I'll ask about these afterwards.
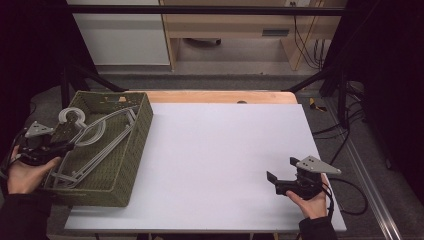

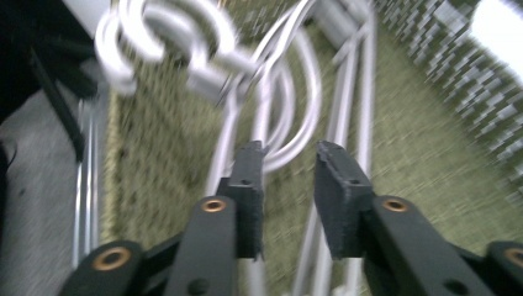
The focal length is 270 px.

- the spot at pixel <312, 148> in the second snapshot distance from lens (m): 0.25
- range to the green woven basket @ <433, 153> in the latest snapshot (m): 0.23
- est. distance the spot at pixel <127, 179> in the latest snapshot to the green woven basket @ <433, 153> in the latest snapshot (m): 0.24
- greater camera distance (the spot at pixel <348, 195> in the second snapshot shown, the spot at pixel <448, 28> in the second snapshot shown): spot at pixel <448, 28> in the second snapshot shown
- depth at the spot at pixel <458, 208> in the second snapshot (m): 0.21
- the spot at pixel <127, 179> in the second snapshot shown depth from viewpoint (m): 0.14
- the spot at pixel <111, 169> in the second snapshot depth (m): 0.13
